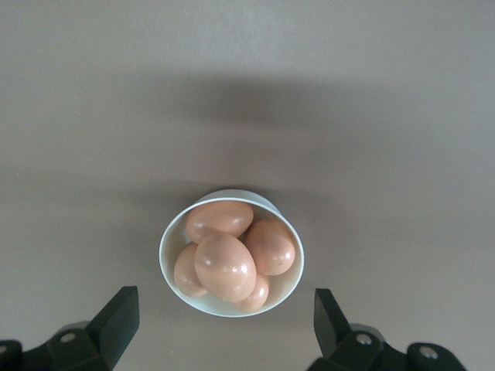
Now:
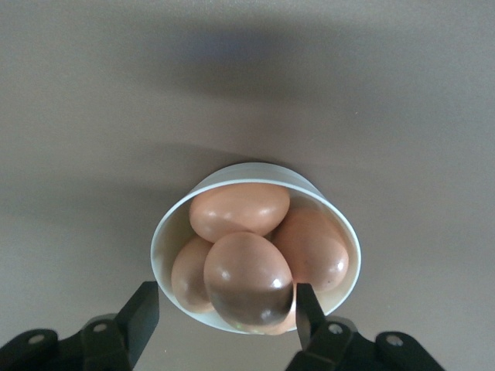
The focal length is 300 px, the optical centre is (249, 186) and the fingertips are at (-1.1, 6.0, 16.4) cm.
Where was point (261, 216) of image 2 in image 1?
[233, 222]
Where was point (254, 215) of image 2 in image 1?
[228, 222]
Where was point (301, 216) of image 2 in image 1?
[261, 223]
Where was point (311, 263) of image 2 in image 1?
[267, 253]
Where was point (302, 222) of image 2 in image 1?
[261, 227]
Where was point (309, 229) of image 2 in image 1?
[266, 231]
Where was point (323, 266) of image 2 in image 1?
[276, 254]
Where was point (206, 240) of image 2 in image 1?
[197, 243]
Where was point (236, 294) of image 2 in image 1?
[215, 276]
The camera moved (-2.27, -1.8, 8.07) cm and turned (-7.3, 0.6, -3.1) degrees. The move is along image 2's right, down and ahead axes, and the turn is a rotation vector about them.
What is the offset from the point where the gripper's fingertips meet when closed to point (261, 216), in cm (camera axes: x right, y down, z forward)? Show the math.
In image 1: (233, 222)
Lens distortion: small
Without the rotation = (233, 222) rotated by (7.3, -0.6, 3.1) degrees = (229, 183)
Parallax in y = 183 - 216 = -33 px
Pixels from centre = 183 - 186 = -3 px
Depth = (focal length * move down - pixels from centre * move ahead) / parallax = (300 * (-1.8) - (-3) * 8.07) / (-33) = (-540 - (-24.21)) / (-33) = -515.79 / (-33) = 15.6 cm
Right of the camera = (x - centre x) * depth / focal length = (261 - 249) * 15.6 / 300 = 0.6 cm
Down from the camera = (y - centre y) * depth / focal length = (216 - 186) * 15.6 / 300 = 1.6 cm
Offset = (right, down, depth) - fingertips = (0.6, 1.6, 15.6) - (-1.1, 6.0, 16.4) = (1.7, -4.4, -0.8) cm
If I closed now, would that point be between the fingertips? no
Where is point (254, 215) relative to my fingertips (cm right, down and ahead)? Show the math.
In image 1: (228, 222)
Lens distortion: small
Without the rotation = (228, 222) rotated by (7.3, -0.6, 3.1) degrees = (224, 182)
Parallax in y = 182 - 215 = -33 px
Pixels from centre = 182 - 186 = -4 px
Depth = (focal length * move down - pixels from centre * move ahead) / parallax = (300 * (-1.8) - (-4) * 8.07) / (-33) = (-540 - (-32.28)) / (-33) = -507.72 / (-33) = 15.4 cm
Right of the camera = (x - centre x) * depth / focal length = (254 - 249) * 15.4 / 300 = 0.3 cm
Down from the camera = (y - centre y) * depth / focal length = (215 - 186) * 15.4 / 300 = 1.5 cm
Offset = (right, down, depth) - fingertips = (0.3, 1.5, 15.4) - (-1.1, 6.0, 16.4) = (1.4, -4.5, -1.0) cm
If I closed now, would that point be between the fingertips? no
